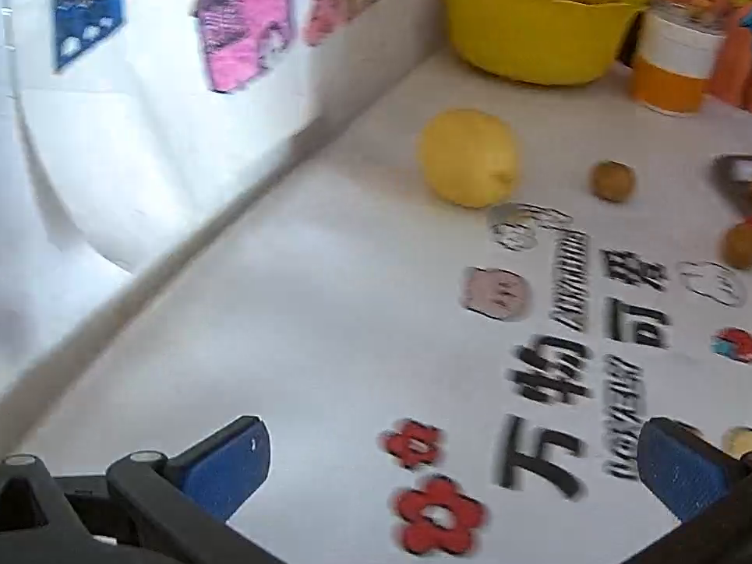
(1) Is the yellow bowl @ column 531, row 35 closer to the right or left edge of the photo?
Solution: Right
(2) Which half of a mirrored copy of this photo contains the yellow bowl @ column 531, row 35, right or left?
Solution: Left
